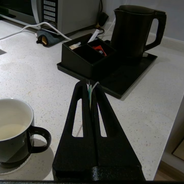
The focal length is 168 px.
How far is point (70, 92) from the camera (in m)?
0.466
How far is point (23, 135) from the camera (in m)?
0.240
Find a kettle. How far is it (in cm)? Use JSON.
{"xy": [134, 30], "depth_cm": 55.5}
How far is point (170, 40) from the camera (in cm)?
82.5
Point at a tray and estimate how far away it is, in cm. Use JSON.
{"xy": [129, 76], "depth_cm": 54.6}
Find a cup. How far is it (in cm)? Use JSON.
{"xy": [2, 132], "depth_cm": 29.9}
